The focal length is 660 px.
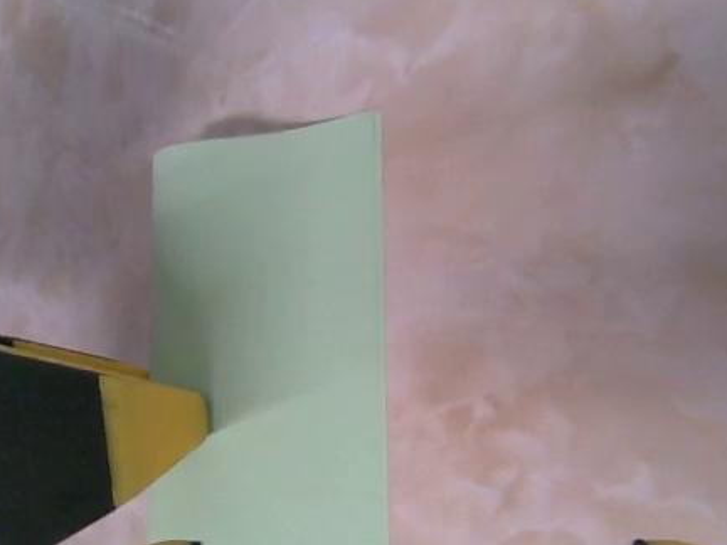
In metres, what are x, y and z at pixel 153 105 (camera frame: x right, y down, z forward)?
(-0.086, -0.069, 0.287)

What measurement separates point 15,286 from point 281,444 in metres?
0.234

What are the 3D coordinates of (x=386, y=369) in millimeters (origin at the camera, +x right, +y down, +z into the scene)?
(7, 27, 184)

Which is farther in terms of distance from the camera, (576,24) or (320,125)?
(320,125)

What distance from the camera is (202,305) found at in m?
0.249

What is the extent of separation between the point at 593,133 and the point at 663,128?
1.6 cm

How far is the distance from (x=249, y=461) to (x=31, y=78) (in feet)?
0.900

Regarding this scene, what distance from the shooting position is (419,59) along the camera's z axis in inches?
7.39

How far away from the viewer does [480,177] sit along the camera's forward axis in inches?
6.66

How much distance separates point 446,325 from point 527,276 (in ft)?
0.087

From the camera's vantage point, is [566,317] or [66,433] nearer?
[566,317]

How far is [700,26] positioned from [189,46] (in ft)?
0.649

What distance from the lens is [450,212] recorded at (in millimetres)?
175

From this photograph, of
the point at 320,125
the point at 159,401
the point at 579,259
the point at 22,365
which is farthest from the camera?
the point at 320,125

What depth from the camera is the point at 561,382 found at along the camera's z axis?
0.484 feet

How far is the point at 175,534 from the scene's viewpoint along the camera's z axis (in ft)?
0.812

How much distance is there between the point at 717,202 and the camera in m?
0.128

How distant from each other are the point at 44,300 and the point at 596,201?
0.962ft

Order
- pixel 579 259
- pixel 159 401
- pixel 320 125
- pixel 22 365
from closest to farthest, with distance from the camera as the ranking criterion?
1. pixel 579 259
2. pixel 22 365
3. pixel 159 401
4. pixel 320 125

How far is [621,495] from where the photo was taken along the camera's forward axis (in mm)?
134

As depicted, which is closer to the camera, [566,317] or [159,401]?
[566,317]

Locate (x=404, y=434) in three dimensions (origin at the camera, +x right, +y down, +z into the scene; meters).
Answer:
(0.011, 0.044, 0.177)

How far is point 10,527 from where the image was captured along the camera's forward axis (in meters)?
0.163
